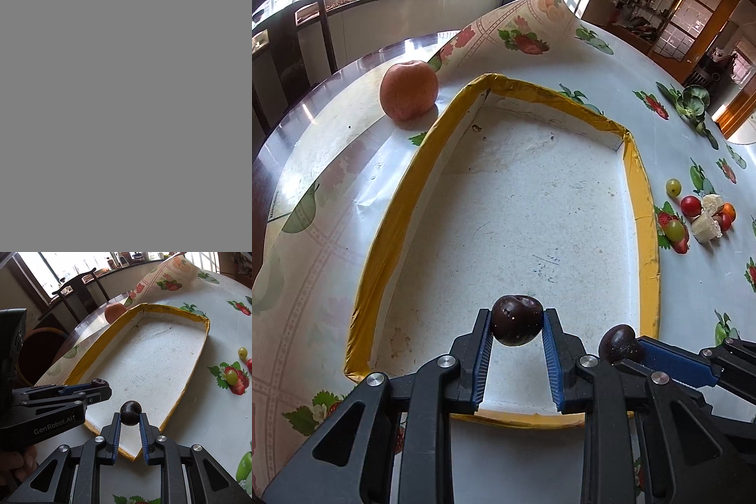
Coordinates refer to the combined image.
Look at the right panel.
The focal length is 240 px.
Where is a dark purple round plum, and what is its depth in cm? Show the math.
Location: (517, 320)
Opposite edges: (490, 320), (543, 320)
Size in the image = 543 - 490 = 53 px
Real size ≈ 2.6 cm
Distance = focal length · real size / size in the image = 240 · 2.6 / 53 = 11.8 cm
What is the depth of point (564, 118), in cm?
25.0
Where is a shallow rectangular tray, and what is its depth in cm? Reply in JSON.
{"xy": [643, 217], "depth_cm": 19.6}
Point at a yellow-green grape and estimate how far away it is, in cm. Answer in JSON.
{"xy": [673, 187], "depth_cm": 25.9}
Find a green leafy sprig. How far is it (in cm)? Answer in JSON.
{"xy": [693, 103], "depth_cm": 35.5}
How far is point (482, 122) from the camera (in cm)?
22.9
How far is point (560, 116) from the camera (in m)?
0.248
